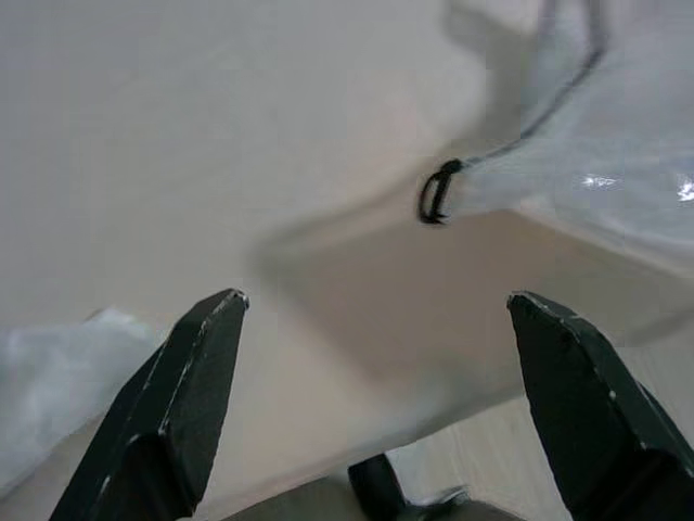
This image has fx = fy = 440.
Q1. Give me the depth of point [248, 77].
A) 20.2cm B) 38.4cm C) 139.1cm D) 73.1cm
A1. B

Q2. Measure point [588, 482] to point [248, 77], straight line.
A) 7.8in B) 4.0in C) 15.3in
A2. C

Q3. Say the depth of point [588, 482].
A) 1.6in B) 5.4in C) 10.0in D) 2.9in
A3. D

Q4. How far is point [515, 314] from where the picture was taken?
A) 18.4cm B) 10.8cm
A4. B

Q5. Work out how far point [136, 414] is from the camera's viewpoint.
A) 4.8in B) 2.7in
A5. B

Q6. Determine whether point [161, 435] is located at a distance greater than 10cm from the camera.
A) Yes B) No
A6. B

